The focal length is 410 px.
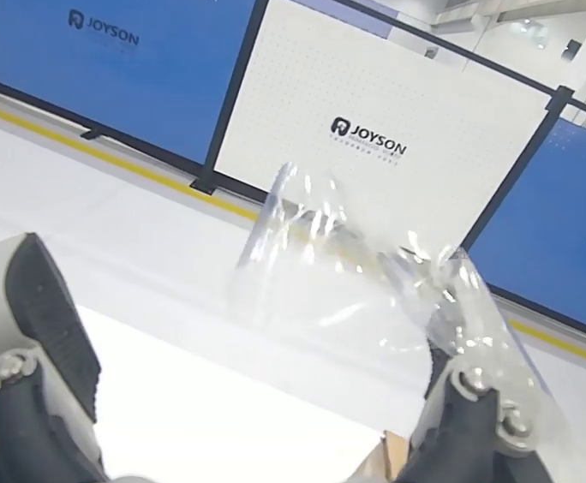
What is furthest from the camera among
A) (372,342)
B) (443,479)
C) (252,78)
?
(252,78)

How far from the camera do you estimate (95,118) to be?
2.23 meters

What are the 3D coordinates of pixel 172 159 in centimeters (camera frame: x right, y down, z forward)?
(-68.9, -47.4, 230.5)

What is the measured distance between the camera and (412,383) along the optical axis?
64.08 inches

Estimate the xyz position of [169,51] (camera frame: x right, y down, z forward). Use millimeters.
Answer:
(-634, -982, 2043)

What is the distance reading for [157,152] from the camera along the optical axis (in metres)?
2.30

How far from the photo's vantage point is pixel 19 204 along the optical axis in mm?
1546

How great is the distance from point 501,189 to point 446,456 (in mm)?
2395

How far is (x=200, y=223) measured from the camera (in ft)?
6.65

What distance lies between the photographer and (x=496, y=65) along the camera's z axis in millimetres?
1955

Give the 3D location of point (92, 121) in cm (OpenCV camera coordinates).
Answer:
(-114.9, -69.9, 224.2)

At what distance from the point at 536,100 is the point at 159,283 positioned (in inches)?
74.92

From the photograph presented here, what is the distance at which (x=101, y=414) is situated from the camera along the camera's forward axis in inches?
14.22

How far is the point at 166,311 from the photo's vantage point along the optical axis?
4.587 ft

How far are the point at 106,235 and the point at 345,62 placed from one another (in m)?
1.39

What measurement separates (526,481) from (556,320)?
2931 millimetres

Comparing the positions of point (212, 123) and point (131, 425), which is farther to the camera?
point (212, 123)

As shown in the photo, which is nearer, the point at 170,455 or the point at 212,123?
the point at 170,455

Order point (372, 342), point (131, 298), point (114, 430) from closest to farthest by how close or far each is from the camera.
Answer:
point (114, 430), point (131, 298), point (372, 342)

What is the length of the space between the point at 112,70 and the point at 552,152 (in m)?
2.28

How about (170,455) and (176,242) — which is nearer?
(170,455)

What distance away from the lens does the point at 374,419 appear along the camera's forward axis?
1.38 m

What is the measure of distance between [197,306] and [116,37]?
1.53m
